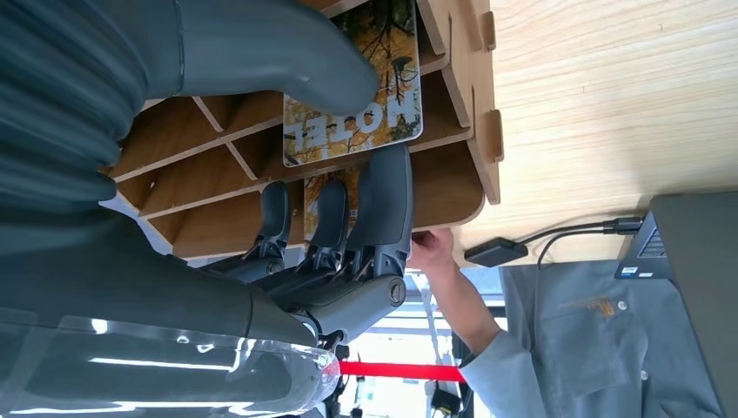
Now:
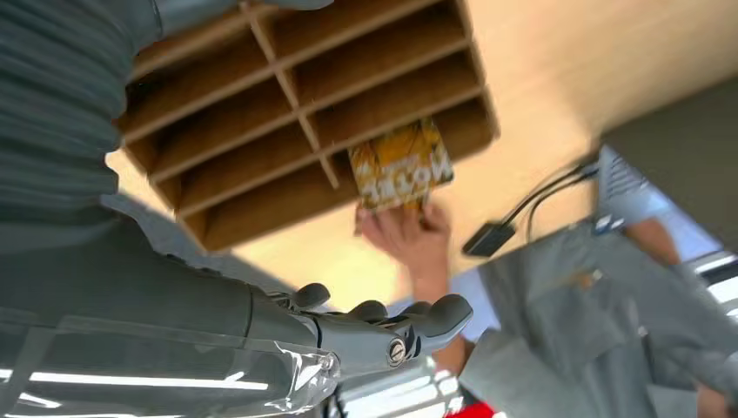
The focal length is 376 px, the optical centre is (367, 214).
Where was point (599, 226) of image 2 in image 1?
[624, 272]
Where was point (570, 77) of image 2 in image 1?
[634, 133]
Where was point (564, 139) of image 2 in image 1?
[606, 191]
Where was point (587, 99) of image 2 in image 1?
[649, 160]
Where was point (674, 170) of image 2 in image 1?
[713, 279]
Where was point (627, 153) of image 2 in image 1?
[670, 235]
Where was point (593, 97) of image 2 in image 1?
[658, 159]
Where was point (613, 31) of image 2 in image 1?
[711, 98]
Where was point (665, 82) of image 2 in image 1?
out of view
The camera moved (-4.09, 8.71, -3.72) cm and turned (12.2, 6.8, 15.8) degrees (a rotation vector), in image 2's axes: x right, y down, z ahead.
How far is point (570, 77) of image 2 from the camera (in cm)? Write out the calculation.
In image 1: (634, 133)
Lens distortion: small
Without the rotation = (634, 133) rotated by (-12.2, -6.8, -15.8) degrees = (546, 160)
Shift in y = 160 - 77 = 83 px
Pixels from centre = 160 - 214 = -54 px
Depth = (focal length * move down - pixels from centre * move ahead) / shift = (376 * 8.71 - (-54) * (-3.72)) / 83 = (3274.96 - 200.88) / 83 = 3074.08 / 83 = 37.0 cm
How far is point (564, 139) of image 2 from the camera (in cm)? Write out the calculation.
In image 1: (606, 191)
Lens distortion: small
Without the rotation = (606, 191) rotated by (-12.2, -6.8, -15.8) degrees = (543, 215)
Shift in y = 215 - 139 = 76 px
Pixels from centre = 215 - 214 = 1 px
Depth = (focal length * move down - pixels from centre * move ahead) / shift = (376 * 8.71 - 1 * (-3.72)) / 76 = (3274.96 - (-3.72)) / 76 = 3278.68 / 76 = 43.1 cm
